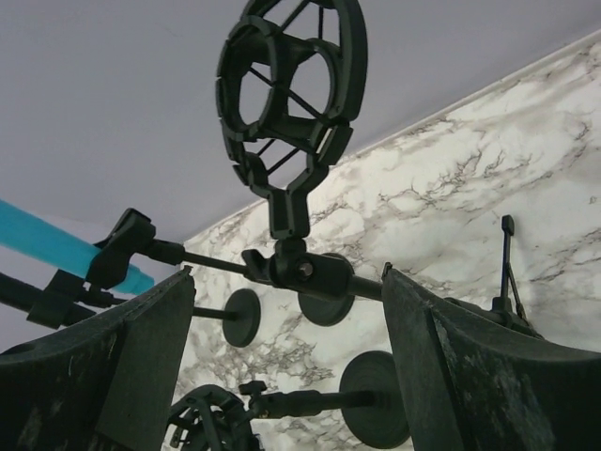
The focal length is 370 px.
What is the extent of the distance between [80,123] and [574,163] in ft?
2.105

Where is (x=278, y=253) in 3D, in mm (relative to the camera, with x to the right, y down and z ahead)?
(-11, 12, 167)

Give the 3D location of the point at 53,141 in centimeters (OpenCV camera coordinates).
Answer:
(-40.7, -14.0, 59.3)

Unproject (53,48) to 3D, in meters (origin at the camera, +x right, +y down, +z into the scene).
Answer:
(-0.289, -0.208, 0.423)

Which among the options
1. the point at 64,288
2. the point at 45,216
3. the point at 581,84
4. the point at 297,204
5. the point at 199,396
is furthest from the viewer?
the point at 45,216

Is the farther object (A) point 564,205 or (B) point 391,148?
(B) point 391,148

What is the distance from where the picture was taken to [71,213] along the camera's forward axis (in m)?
0.862

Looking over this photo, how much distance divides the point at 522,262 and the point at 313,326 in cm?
30.7

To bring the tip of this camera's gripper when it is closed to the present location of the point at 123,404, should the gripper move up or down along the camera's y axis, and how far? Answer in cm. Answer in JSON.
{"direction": "down", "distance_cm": 2.3}

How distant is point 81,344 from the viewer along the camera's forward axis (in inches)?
3.02

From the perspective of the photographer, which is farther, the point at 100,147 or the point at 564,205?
the point at 100,147

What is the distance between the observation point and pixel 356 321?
50.8 centimetres

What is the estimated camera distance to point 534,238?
37.0 cm

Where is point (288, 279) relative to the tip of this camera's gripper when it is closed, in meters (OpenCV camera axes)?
(0.000, 0.003, 0.014)

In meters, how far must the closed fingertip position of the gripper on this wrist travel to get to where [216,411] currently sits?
0.252

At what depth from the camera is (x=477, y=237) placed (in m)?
0.413

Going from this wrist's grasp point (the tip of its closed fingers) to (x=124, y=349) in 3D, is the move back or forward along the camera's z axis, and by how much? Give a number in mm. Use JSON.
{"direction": "back", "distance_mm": 61}

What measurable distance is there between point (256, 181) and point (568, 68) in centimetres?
39.7

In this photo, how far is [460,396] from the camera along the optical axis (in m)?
0.075

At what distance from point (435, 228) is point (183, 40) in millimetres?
369

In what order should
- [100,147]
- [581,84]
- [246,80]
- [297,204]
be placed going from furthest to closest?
1. [100,147]
2. [246,80]
3. [581,84]
4. [297,204]

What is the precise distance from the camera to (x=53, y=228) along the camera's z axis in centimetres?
33.1

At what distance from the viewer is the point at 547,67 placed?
40.4cm

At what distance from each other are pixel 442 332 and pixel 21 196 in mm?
942

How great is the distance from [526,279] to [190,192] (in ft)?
2.022

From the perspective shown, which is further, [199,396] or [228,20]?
[228,20]

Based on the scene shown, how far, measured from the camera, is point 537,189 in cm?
37.9
